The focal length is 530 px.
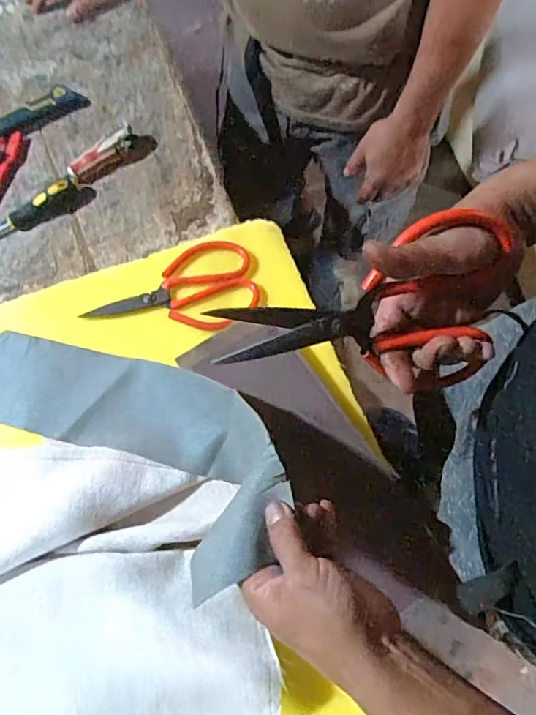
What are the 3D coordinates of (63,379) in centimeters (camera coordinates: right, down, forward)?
(-21.5, 2.3, 57.1)

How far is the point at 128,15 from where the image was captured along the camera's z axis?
783mm

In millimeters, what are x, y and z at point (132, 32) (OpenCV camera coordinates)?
(-195, -469, 776)

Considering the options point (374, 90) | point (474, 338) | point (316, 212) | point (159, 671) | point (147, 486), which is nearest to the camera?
point (474, 338)

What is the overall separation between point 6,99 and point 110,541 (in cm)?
63.5

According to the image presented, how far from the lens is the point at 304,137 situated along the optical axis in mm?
790

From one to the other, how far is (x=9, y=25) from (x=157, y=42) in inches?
9.06

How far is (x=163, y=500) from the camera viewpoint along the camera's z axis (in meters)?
0.518

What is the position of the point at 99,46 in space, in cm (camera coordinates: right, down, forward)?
(-24.2, -44.7, 77.4)

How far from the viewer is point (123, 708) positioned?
17.02 inches

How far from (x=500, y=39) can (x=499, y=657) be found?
1440mm

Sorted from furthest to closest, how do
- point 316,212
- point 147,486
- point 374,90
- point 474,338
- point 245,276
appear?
point 316,212 > point 374,90 > point 245,276 > point 147,486 > point 474,338

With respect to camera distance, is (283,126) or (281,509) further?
(283,126)

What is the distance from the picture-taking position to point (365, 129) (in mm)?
712

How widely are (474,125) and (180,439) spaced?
3.740ft

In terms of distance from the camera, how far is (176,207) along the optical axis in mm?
687

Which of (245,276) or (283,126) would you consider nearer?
(245,276)

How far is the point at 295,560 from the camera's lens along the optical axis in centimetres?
35.9

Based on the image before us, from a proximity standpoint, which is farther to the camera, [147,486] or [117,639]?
[147,486]

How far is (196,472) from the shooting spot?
52.5 centimetres

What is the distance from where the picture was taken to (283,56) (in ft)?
2.157

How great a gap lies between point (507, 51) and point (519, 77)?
84mm

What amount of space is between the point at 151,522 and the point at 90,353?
19.3 cm
